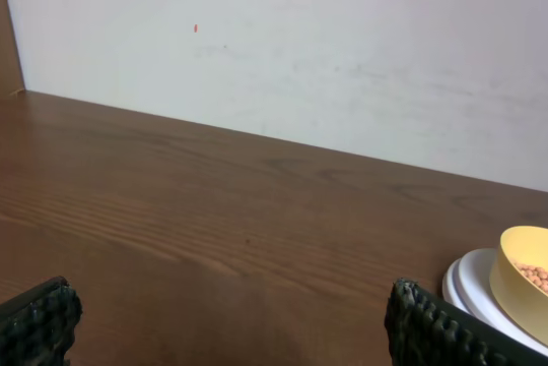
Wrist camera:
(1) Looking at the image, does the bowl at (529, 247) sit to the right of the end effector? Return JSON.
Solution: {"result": true}
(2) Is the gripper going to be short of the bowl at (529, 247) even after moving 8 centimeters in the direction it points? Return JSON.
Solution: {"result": true}
